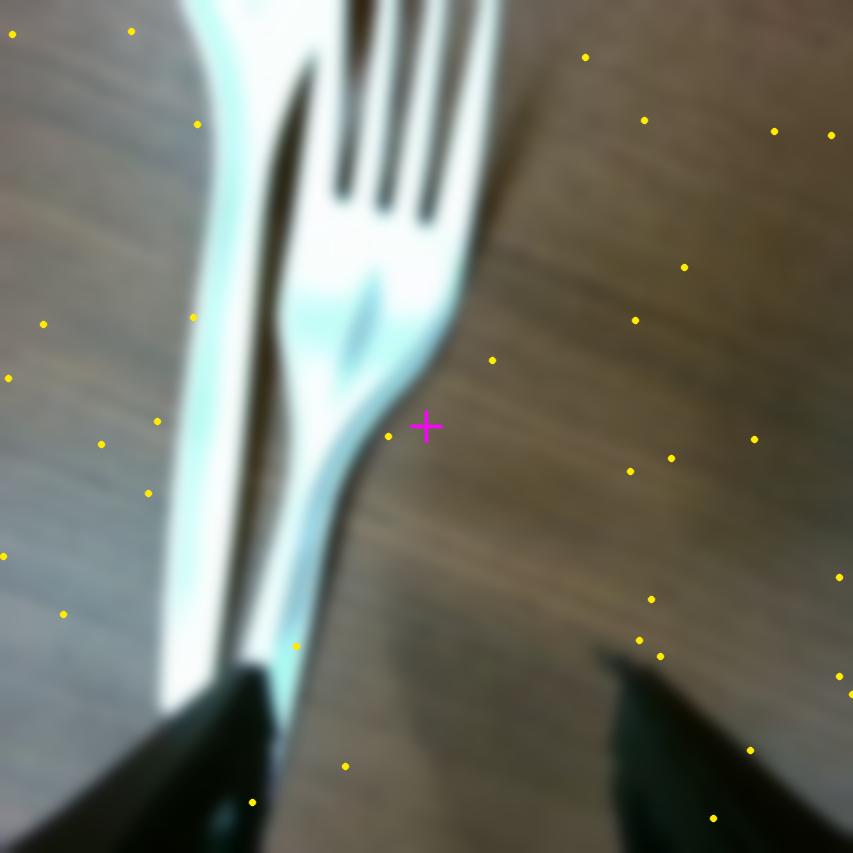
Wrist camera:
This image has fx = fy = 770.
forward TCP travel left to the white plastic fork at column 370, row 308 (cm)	4.2
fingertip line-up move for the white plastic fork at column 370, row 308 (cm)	left 1.1; up 3.7
